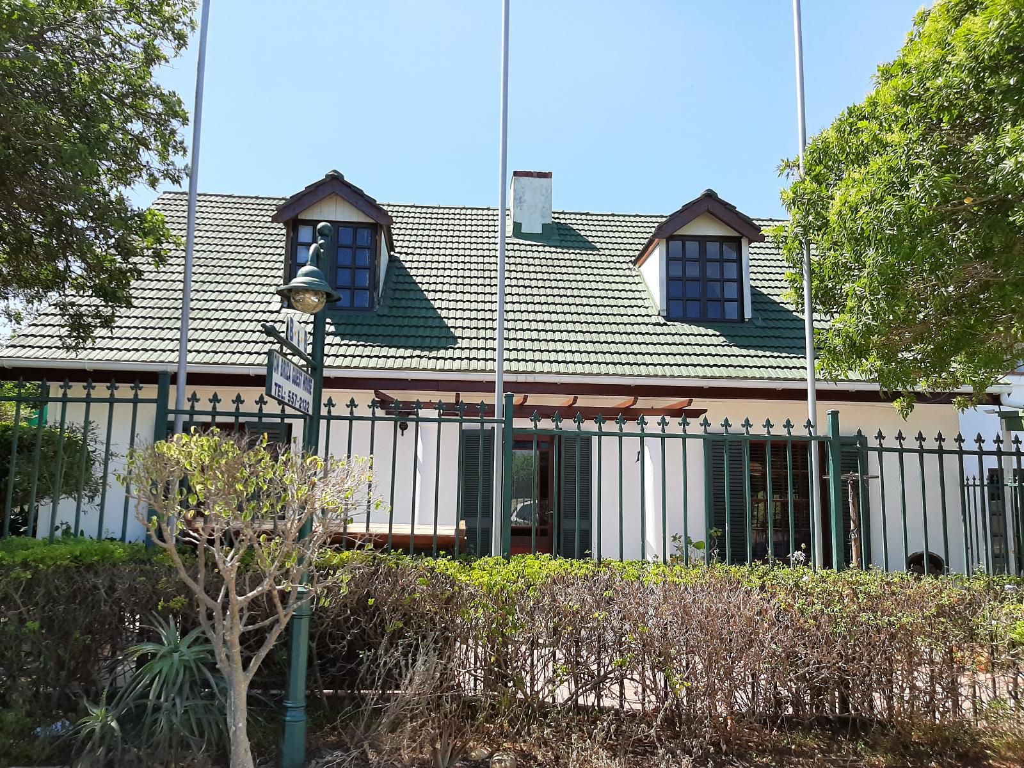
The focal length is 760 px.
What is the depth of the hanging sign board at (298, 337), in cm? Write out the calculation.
Opposite edges: (287, 315), (306, 354)
Real size ≈ 28.0 cm
Size in pixels = √((306 − 287)² + (354 − 315)²) = 43 px
Distance = focal length × real size / size in pixels = 760 × 28.0 / 43 = 494.9 cm
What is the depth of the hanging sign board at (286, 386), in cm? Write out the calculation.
Opposite edges: (270, 349), (310, 414)
Real size ≈ 45.8 cm
Size in pixels = √((310 − 270)² + (414 − 349)²) = 76 px
Distance = focal length × real size / size in pixels = 760 × 45.8 / 76 = 458.0 cm
